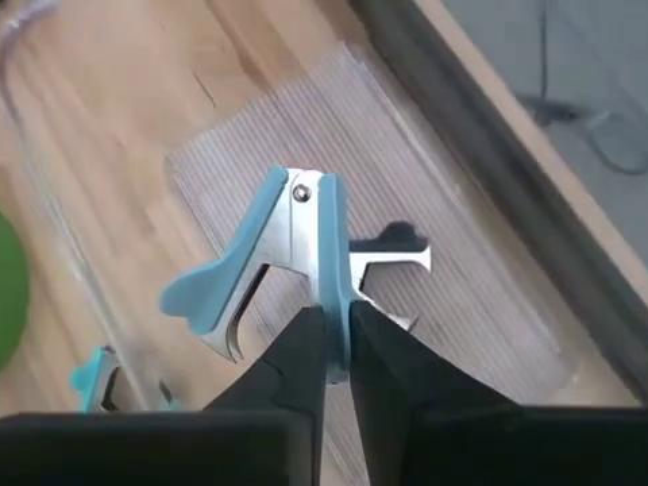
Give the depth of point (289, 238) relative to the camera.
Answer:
0.112 meters
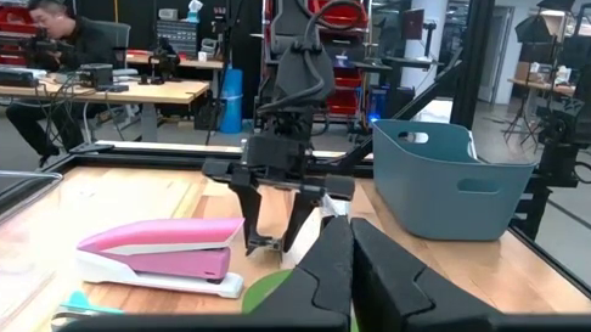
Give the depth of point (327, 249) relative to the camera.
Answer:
0.083 meters
